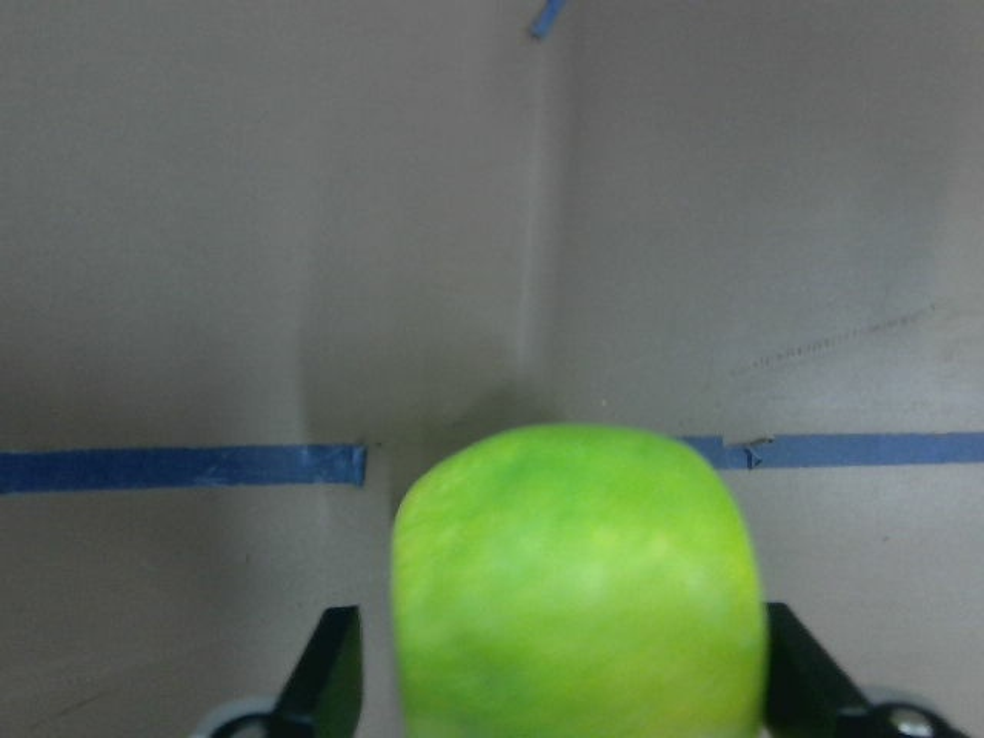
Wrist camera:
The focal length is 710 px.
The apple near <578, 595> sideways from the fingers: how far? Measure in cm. 0.4 cm to the right.
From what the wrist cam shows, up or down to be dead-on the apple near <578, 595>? Up.
